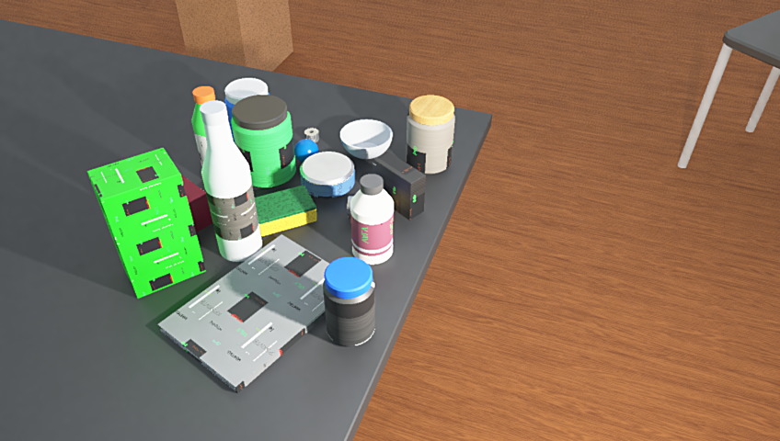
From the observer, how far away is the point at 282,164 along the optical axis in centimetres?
99.7

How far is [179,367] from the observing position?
0.76m

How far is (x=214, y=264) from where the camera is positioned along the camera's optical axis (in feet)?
2.92

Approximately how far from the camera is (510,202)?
1.97 meters

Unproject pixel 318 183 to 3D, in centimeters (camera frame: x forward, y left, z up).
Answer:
(97.7, 10.9, 5.7)

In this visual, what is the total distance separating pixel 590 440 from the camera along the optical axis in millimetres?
1372

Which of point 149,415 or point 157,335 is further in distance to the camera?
point 157,335

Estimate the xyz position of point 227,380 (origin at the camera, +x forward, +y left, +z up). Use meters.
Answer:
(0.735, 0.186, -0.184)

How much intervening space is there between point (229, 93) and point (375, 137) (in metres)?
0.25

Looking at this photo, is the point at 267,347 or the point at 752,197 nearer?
the point at 267,347

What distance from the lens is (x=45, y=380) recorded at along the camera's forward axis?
29.40 inches

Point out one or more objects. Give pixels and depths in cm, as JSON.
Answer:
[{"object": "bottle", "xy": [372, 220], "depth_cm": 84.1}, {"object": "jar", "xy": [349, 300], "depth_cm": 73.0}]

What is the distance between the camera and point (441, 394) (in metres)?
1.45

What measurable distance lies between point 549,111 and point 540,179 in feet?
1.38

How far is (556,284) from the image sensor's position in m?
1.71

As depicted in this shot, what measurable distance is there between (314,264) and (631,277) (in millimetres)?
1146

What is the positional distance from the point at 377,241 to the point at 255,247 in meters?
0.17
